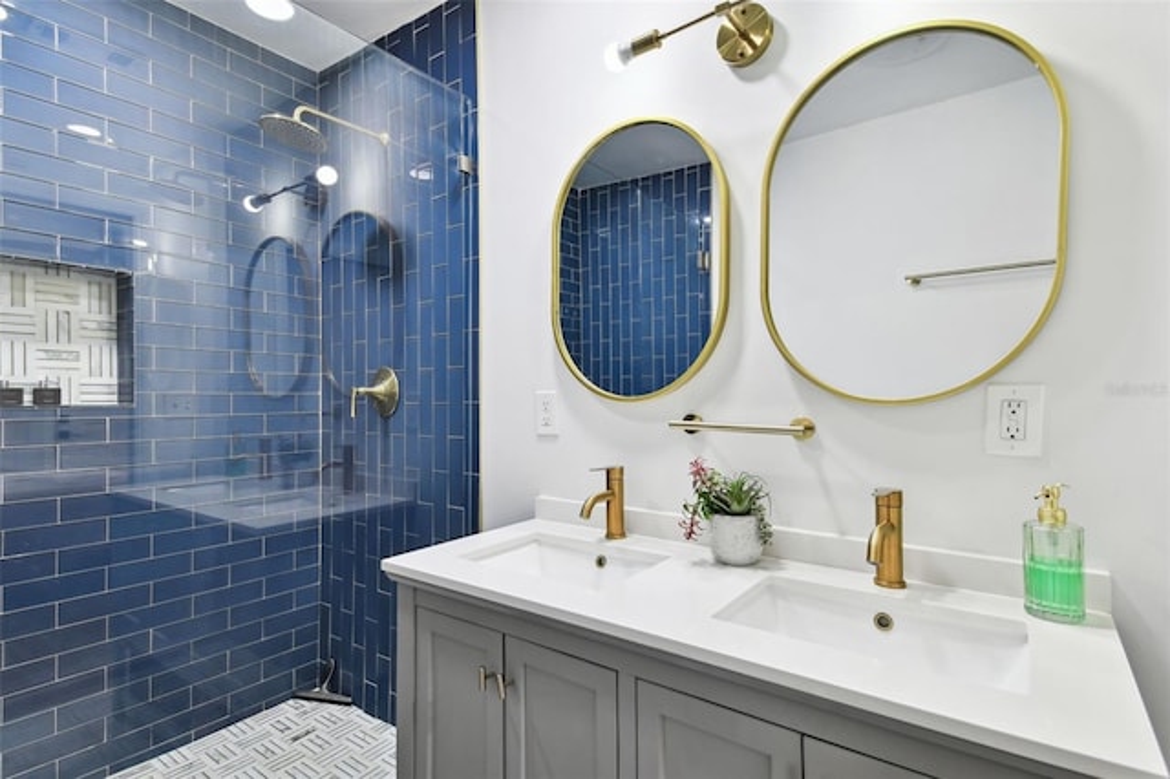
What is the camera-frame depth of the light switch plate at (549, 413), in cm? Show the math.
Opposite edges: (546, 390), (548, 436)
True span parallel to the image plane ≈ 14.0 cm
Apparent span = √((548 - 546)² + (436 - 390)²) = 46 px
Focal length ≈ 580 px
Distance from the camera = focal length · true span / apparent span = 580 · 14.0 / 46 = 176.5 cm
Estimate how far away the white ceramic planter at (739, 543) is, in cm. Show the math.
Opposite edges: (709, 543), (763, 543)
True span parallel to the image plane ≈ 11.6 cm
Apparent span = 763 - 709 = 54 px
Distance from the camera = focal length · true span / apparent span = 580 · 11.6 / 54 = 124.6 cm
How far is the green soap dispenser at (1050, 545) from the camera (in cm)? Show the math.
Opposite edges: (1051, 484), (1055, 621)
True span parallel to the image plane ≈ 22.4 cm
Apparent span = √((1055 - 1051)² + (621 - 484)²) = 137 px
Distance from the camera = focal length · true span / apparent span = 580 · 22.4 / 137 = 94.8 cm
